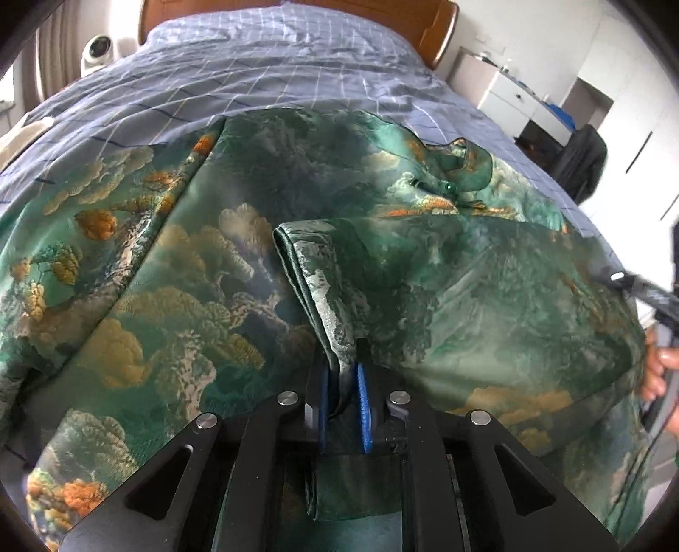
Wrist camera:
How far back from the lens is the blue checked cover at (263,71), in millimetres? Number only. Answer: 345
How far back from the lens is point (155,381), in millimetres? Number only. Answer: 70
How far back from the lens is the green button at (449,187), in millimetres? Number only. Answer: 186
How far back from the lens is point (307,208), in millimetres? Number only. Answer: 137
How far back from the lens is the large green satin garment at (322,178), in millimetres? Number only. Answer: 154
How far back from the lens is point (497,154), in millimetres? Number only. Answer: 378
